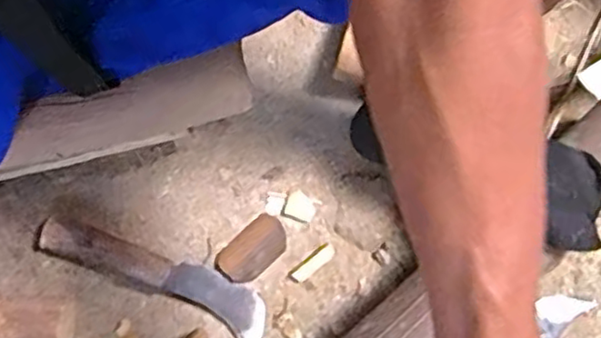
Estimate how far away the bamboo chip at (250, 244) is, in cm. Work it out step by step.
Edge pixels: (224, 277), (281, 223)
Real span ~ 7.9 cm
Span in pixels = sqrt((281 - 224)**2 + (277 - 223)**2) = 79 px
Focal length ~ 650 px
Distance = focal length * real span / span in pixels = 650 * 7.9 / 79 = 65.0 cm
